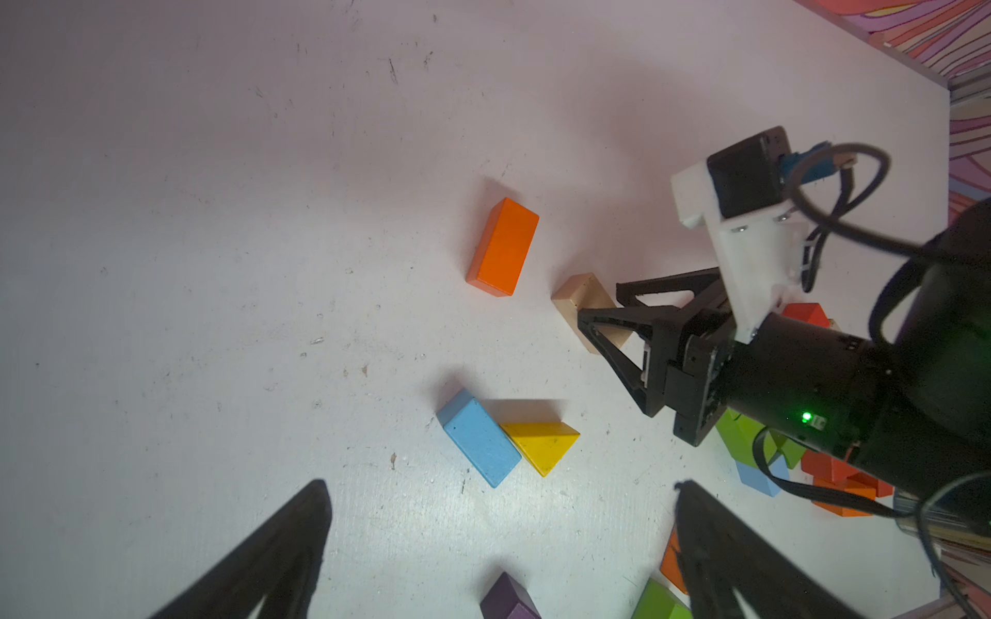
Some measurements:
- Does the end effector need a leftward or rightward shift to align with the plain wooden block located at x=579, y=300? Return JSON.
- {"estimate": "right"}
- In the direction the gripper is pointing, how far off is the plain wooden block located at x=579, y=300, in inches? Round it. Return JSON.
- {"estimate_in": 7}
